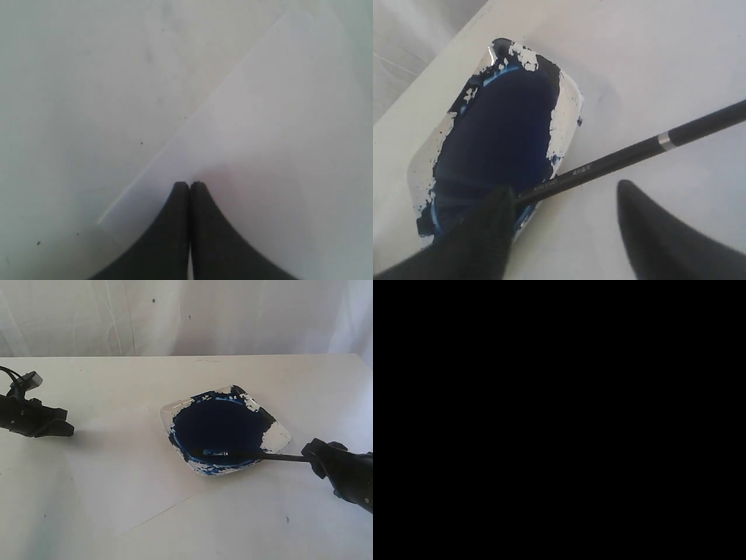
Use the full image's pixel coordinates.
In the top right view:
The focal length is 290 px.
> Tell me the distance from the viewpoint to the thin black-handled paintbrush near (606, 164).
6.8 inches
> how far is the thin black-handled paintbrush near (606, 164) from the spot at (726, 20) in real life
5.3 inches
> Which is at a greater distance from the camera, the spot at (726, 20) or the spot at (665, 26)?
the spot at (665, 26)
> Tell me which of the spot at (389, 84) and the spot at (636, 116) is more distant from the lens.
the spot at (389, 84)
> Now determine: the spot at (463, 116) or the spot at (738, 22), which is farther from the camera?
the spot at (463, 116)
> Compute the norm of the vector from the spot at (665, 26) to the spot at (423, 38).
23.2 inches
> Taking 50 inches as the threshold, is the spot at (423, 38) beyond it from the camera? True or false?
false
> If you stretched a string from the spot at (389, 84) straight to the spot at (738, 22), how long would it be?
31.0 inches
